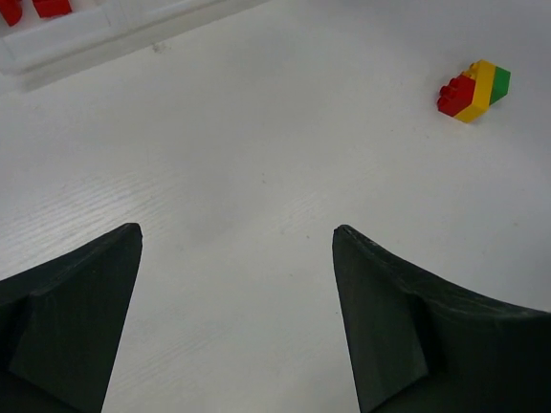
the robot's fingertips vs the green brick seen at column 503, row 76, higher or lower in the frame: lower
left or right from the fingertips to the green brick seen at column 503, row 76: right
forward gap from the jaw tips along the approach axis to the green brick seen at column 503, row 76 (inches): 10.9
